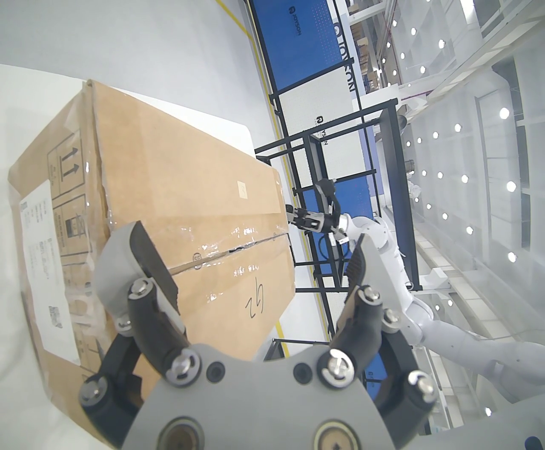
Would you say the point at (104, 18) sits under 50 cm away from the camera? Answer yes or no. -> No
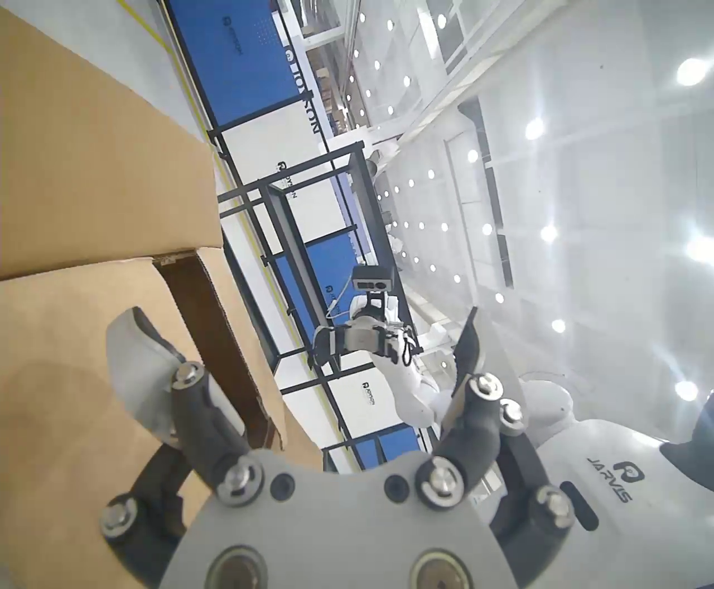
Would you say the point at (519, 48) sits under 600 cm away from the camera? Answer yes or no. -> Yes
